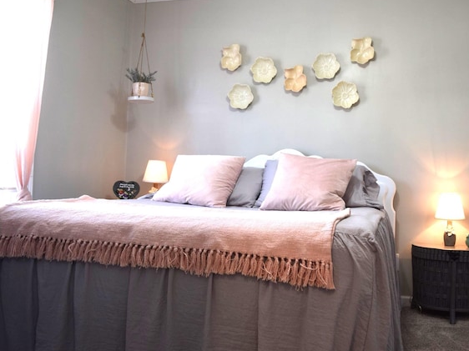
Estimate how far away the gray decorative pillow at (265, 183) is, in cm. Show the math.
Edge pixels: (272, 158), (258, 207)
Real size: about 36.7 cm
Size in the image = sqrt((272 - 258)^2 + (207 - 158)^2) = 51 px
Focal length: about 440 px
Distance from the camera = focal length * real size / size in the image = 440 * 36.7 / 51 = 316.6 cm
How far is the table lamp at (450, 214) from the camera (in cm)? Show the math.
Edge pixels: (443, 192), (454, 246)
Real size: about 39.7 cm
Size in the image = sqrt((454 - 443)^2 + (246 - 192)^2) = 55 px
Distance from the camera = focal length * real size / size in the image = 440 * 39.7 / 55 = 317.6 cm
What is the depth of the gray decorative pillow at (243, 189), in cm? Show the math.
Edge pixels: (257, 167), (238, 206)
Real size: about 30.8 cm
Size in the image = sqrt((257 - 238)^2 + (206 - 167)^2) = 43 px
Distance from the camera = focal length * real size / size in the image = 440 * 30.8 / 43 = 315.2 cm
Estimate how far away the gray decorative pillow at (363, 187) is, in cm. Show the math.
Edge pixels: (362, 164), (362, 207)
Real size: about 29.7 cm
Size in the image = 207 - 164 = 43 px
Distance from the camera = focal length * real size / size in the image = 440 * 29.7 / 43 = 303.9 cm
